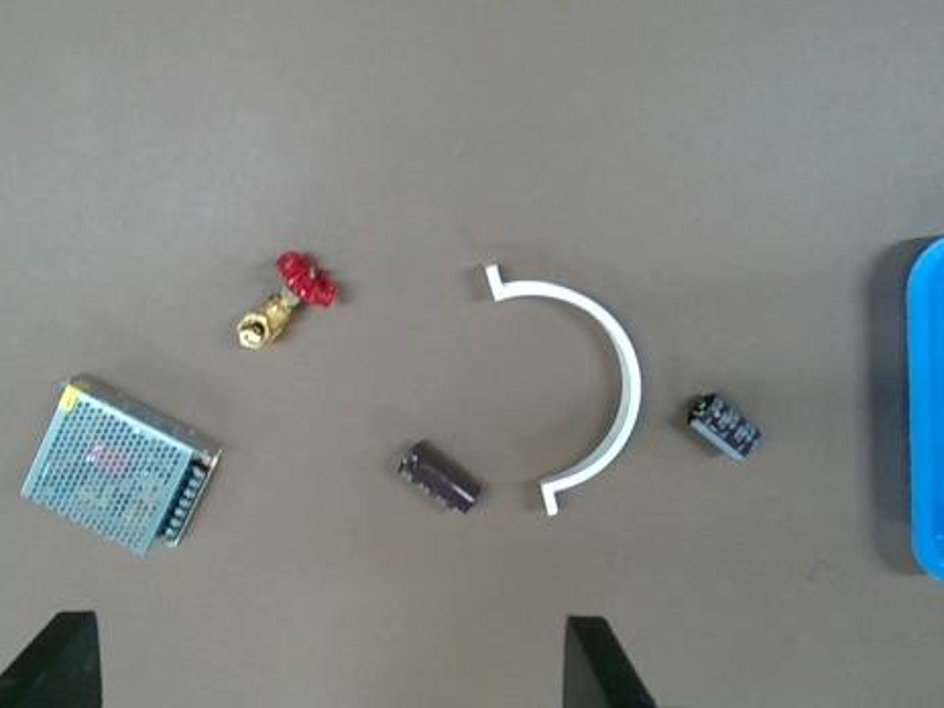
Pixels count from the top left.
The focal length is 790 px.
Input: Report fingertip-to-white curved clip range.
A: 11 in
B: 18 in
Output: B
